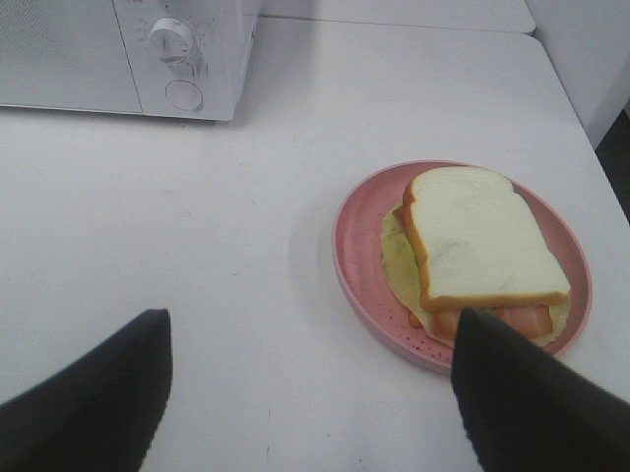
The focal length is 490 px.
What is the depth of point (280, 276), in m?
0.417
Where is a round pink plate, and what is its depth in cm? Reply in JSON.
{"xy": [357, 230], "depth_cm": 44.0}
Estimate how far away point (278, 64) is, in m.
0.609
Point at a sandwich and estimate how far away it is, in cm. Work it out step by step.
Pixel: (463, 243)
Endpoints: (402, 302), (539, 229)
Apparent size = √((539 - 402)² + (302 - 229)²) = 155 px
True size ≈ 12.7 cm
Distance from the camera = focal length · true size / apparent size = 490 · 12.7 / 155 = 40.1 cm
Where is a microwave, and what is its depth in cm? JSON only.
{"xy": [152, 58], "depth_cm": 45.9}
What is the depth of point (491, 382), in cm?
10.1
